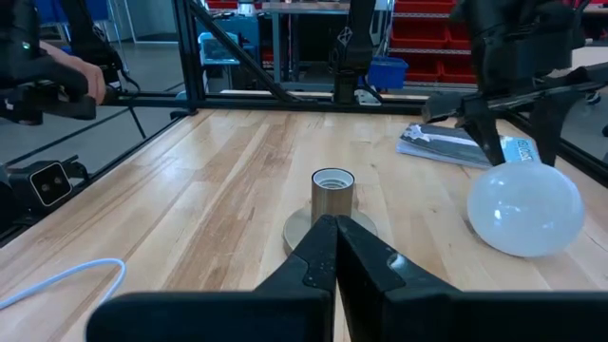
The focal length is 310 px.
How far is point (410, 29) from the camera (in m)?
2.509
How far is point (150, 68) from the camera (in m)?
3.913
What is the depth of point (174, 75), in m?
3.624
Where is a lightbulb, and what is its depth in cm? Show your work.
Location: (524, 203)
Edge pixels: (525, 161), (525, 256)
Apparent span = 256 - 161 = 95 px
Real span ≈ 9.3 cm
Depth = focal length * real span / apparent span = 310 * 9.3 / 95 = 30.3 cm
